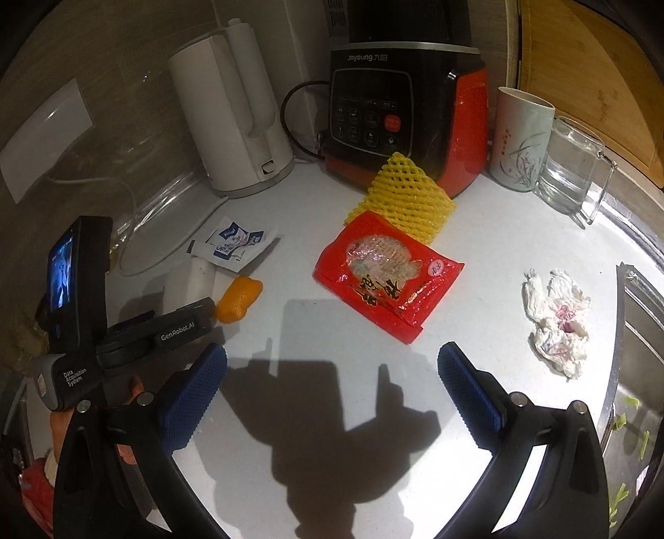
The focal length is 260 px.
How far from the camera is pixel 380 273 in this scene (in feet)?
0.706

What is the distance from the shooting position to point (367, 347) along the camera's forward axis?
0.192 metres

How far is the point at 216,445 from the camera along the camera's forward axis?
6.05 inches

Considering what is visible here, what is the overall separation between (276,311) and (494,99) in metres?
0.394

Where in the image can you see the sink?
[639,332]

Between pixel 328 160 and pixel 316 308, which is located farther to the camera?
pixel 328 160

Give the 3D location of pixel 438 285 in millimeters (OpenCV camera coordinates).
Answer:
(89, 10, 199)

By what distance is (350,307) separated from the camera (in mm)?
218

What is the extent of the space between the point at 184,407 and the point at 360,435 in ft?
0.416

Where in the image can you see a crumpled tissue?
(556, 315)

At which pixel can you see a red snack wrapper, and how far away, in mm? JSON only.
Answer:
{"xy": [386, 274], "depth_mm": 214}

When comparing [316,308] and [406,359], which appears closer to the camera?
[406,359]

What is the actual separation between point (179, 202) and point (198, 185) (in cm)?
5.2

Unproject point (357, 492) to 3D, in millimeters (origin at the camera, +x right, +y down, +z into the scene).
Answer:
(17, 147, 124)

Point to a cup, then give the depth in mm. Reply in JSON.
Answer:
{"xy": [523, 137], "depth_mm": 218}

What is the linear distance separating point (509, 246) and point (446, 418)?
0.192 m

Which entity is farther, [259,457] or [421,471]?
[259,457]

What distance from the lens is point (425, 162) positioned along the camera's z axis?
231 mm

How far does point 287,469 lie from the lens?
0.140 m

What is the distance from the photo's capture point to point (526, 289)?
18.9 cm

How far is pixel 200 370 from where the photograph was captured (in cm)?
8.5

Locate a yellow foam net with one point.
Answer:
(403, 199)
